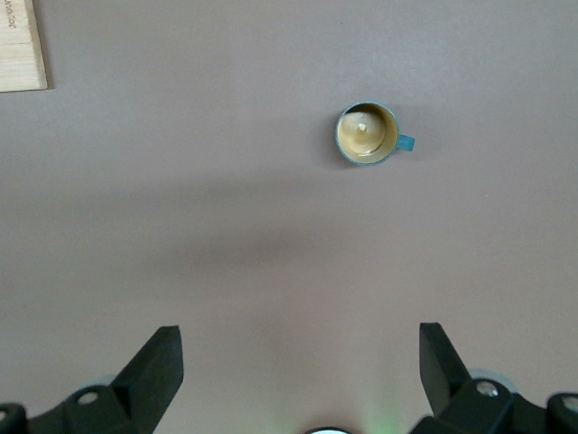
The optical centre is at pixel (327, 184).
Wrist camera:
**Question:** Can you work out the 3D position of the cup relative to the camera? Please use x right, y down, z forward and give the numbers in mm.
**Answer:** (61, -72, 606)

**Question:** How many mm is the handle from the camera along each axis? The axes are x right, y down, z forward; give signed x, y, z.
**Answer:** (111, -59, 581)

